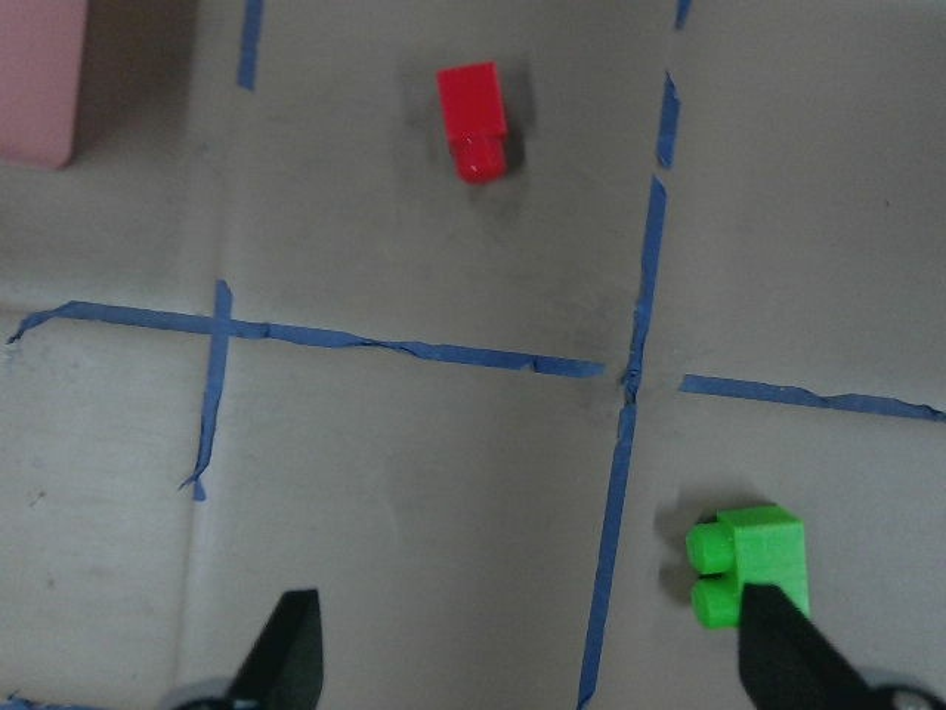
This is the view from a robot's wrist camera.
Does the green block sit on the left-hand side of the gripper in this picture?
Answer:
no
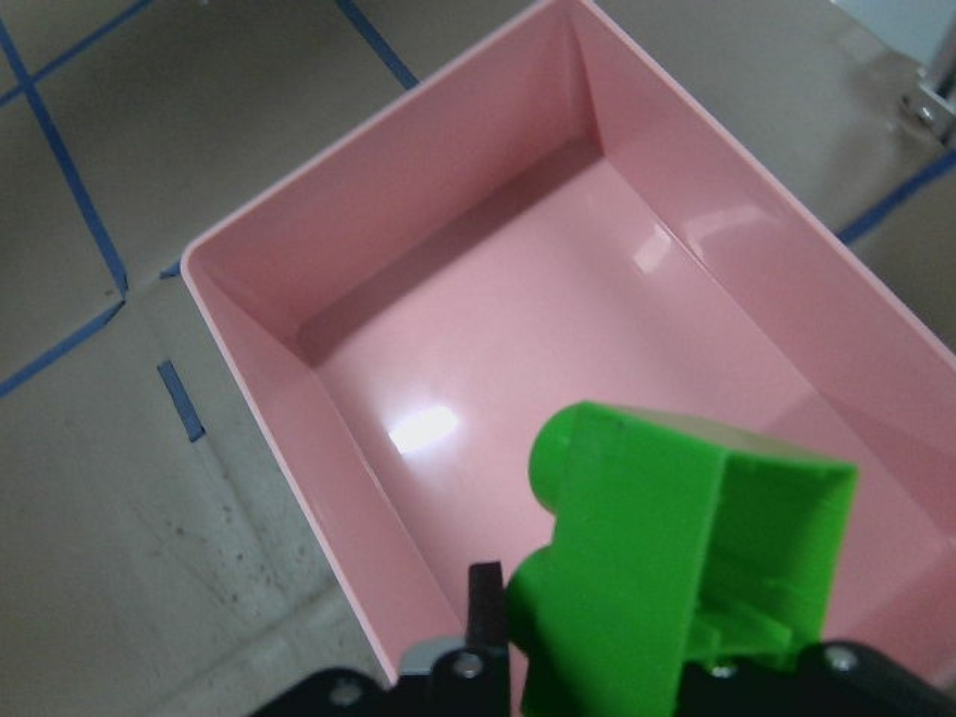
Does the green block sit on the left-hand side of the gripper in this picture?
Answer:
no
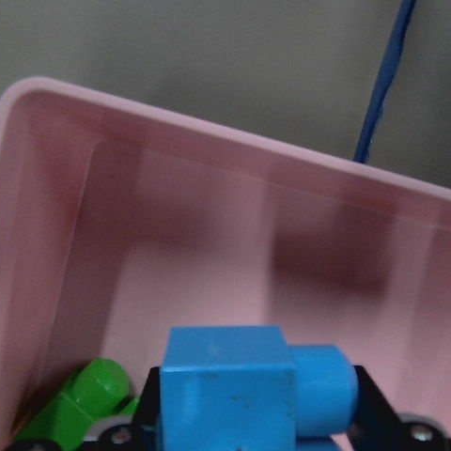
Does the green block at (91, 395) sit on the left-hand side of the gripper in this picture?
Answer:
yes
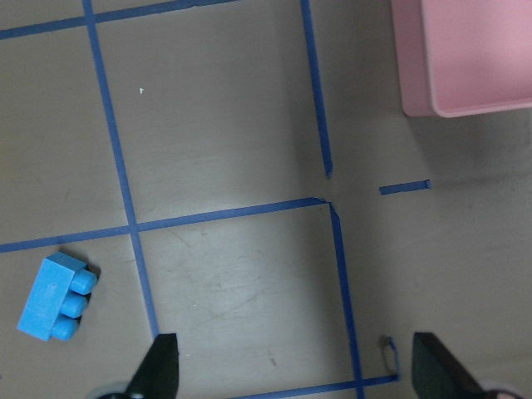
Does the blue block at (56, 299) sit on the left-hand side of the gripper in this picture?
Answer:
yes
